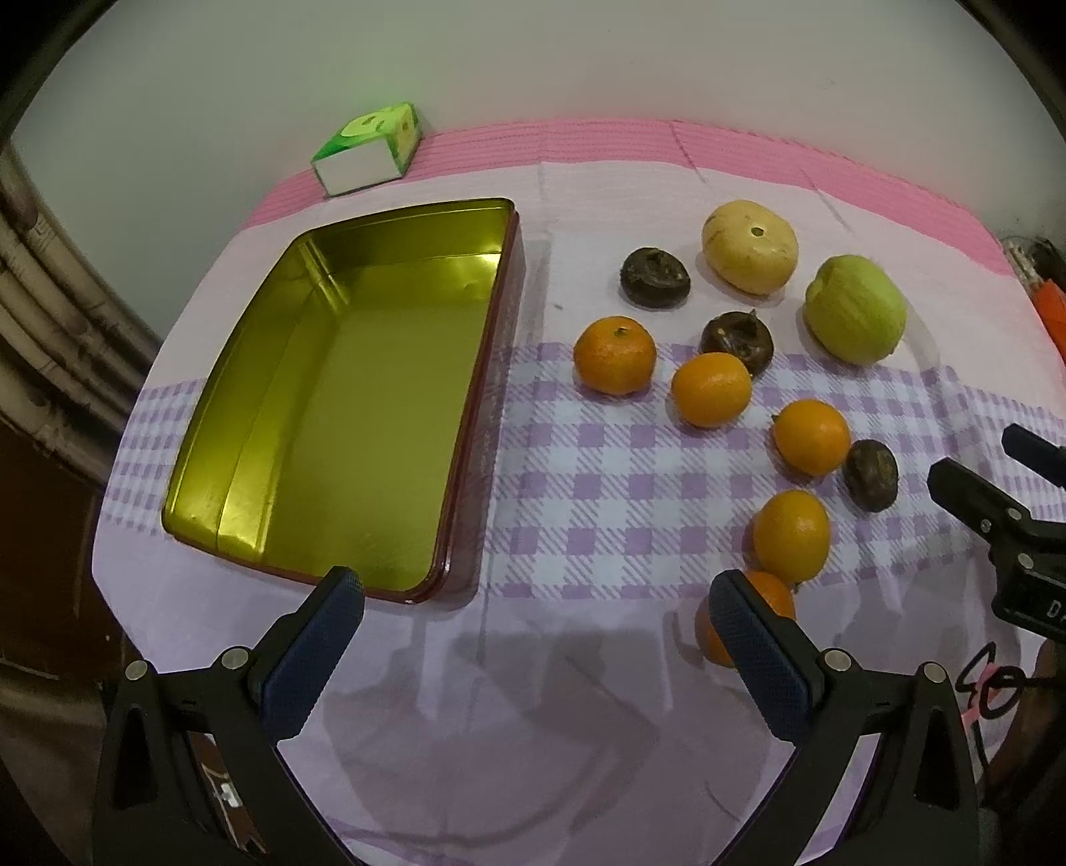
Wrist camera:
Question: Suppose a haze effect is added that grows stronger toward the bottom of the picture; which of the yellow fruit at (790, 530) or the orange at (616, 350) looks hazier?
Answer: the yellow fruit

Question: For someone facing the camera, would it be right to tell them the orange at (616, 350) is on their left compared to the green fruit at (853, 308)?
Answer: no

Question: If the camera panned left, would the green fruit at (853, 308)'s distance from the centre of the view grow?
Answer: yes

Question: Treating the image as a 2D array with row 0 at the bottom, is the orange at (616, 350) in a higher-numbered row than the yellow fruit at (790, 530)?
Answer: yes

